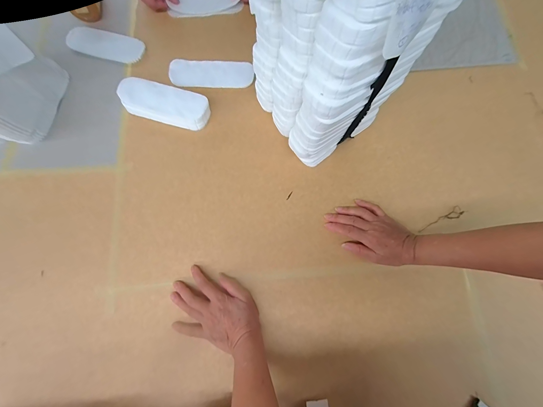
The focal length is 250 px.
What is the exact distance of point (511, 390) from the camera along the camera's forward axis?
406mm

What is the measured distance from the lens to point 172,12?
594 millimetres

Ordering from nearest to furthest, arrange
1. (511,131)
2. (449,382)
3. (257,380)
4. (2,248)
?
1. (257,380)
2. (449,382)
3. (2,248)
4. (511,131)

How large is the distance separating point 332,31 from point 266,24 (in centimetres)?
13.7

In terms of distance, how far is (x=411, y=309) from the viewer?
443 mm

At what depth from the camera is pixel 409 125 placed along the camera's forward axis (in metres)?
0.542

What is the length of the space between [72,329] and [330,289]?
0.464 meters

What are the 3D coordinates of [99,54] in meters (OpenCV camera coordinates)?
(-0.400, -0.347, 0.578)

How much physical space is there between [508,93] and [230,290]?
28.62 inches

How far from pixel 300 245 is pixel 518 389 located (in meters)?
0.421

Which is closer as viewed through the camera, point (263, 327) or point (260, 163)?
point (263, 327)

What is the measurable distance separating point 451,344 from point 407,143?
387 mm

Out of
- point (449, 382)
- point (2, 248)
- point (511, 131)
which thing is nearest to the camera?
point (449, 382)

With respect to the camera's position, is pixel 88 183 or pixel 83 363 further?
pixel 88 183

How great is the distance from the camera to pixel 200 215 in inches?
19.41

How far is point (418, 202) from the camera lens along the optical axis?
0.493 m

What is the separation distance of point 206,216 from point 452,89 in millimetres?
611

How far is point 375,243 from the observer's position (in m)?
0.436

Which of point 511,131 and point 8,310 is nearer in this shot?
point 8,310

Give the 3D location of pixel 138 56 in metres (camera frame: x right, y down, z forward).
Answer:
(-0.308, -0.342, 0.575)

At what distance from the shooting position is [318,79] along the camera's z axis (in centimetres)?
32.4

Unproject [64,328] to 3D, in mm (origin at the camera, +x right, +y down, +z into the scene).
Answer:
(-365, 221, 437)

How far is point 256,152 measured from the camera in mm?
527
